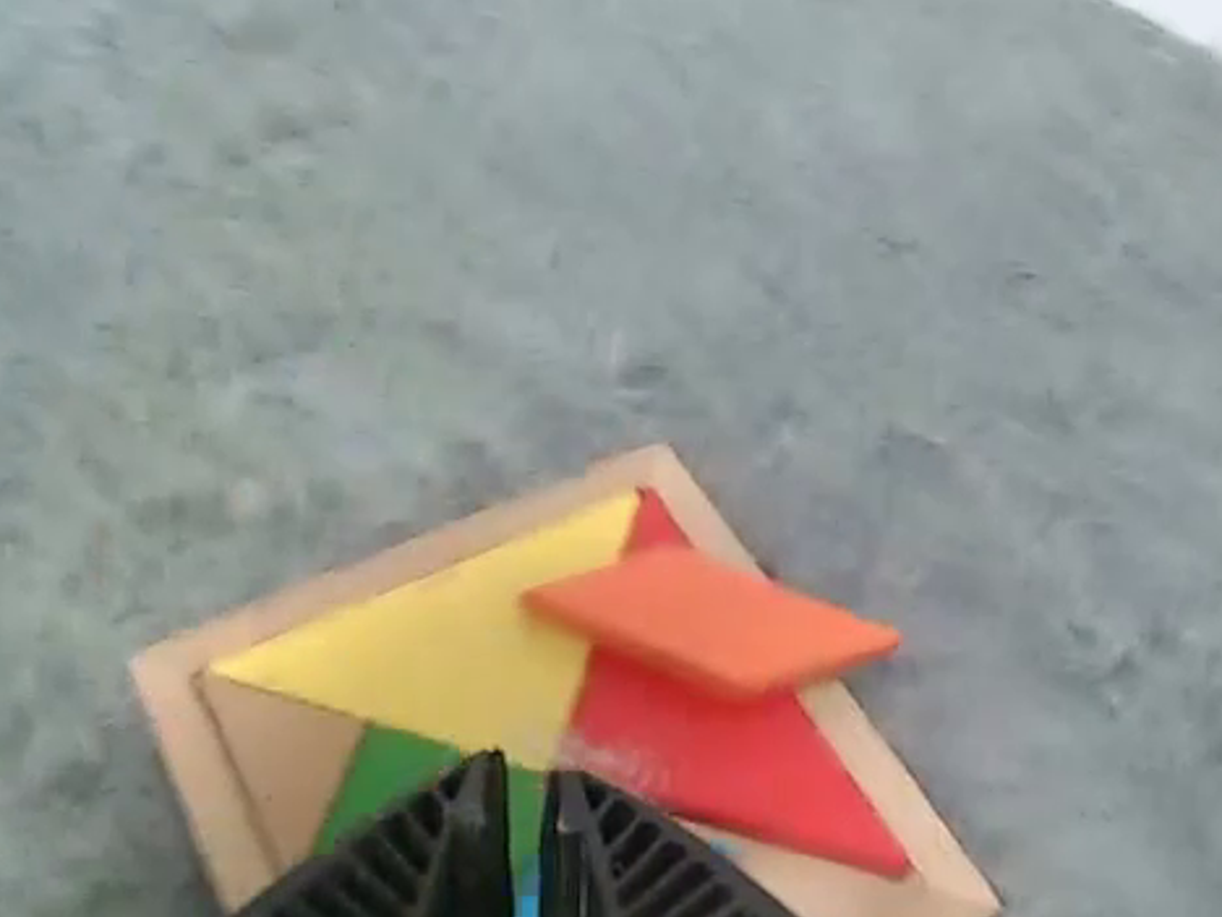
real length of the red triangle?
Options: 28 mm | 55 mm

55 mm

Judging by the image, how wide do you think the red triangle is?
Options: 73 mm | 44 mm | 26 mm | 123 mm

26 mm

